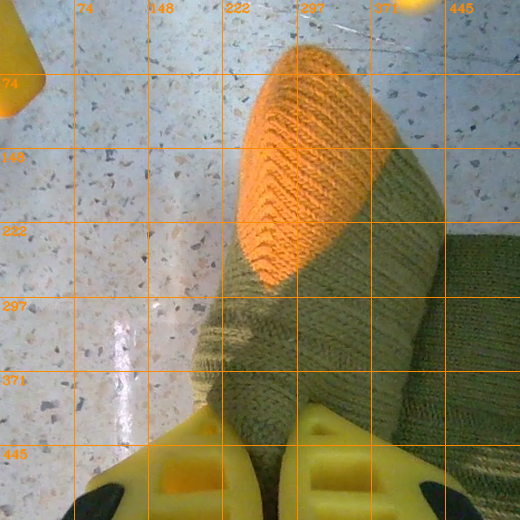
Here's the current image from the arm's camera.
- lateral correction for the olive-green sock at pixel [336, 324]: right
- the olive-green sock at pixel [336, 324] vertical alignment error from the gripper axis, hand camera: 2.1 centimeters up
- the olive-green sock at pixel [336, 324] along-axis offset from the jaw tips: 1.1 centimeters
